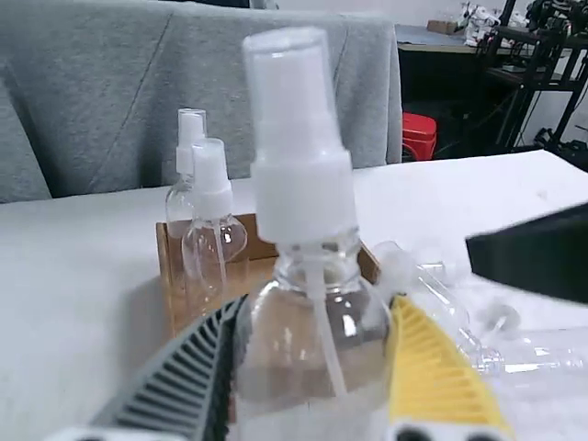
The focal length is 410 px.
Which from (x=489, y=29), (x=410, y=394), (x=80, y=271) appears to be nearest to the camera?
(x=410, y=394)

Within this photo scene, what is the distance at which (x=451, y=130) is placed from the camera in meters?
2.261

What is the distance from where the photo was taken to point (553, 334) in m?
0.374

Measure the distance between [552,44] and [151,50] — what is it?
1907mm

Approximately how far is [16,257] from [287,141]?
43.4 centimetres

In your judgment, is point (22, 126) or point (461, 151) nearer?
point (22, 126)

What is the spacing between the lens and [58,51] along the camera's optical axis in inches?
18.79

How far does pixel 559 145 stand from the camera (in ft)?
7.434

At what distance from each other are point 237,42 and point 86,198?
27.4 centimetres

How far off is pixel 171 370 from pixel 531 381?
339 mm

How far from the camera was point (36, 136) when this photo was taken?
0.529 metres

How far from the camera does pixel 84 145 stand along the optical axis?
0.542 meters

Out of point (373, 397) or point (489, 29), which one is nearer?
point (373, 397)

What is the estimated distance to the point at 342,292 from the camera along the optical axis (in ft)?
0.345

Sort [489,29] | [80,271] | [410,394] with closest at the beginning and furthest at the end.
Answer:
[410,394], [80,271], [489,29]

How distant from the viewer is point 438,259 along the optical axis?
18.68 inches

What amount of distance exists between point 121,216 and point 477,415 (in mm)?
480

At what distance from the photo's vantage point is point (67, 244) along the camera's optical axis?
17.32 inches

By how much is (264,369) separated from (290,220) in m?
0.039

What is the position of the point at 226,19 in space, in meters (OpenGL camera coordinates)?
(-0.083, 0.243, -0.499)

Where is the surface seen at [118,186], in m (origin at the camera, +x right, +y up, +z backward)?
(-0.248, 0.050, -0.581)

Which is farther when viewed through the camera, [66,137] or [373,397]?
[66,137]

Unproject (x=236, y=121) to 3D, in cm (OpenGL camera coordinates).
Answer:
(-8.4, 14.1, -58.5)
